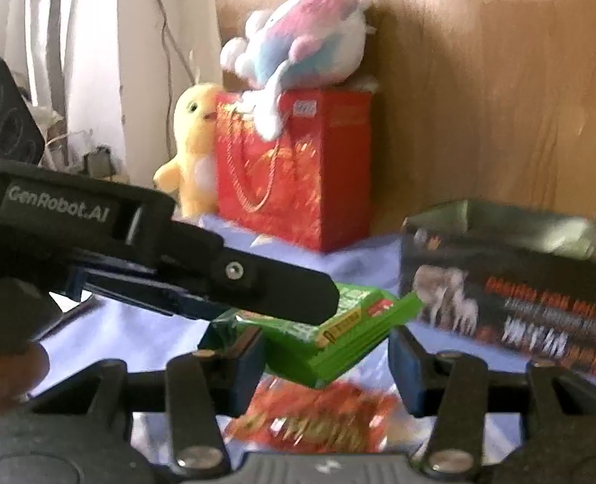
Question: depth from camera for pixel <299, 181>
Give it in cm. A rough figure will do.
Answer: around 50 cm

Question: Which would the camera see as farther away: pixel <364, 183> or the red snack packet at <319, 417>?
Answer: pixel <364, 183>

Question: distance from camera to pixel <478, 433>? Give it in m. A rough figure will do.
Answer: around 0.06 m

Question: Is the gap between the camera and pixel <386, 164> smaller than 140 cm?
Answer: yes

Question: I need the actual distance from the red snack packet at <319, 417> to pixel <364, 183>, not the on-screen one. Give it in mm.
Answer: around 371 mm

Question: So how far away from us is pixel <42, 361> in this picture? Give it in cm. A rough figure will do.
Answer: around 14 cm

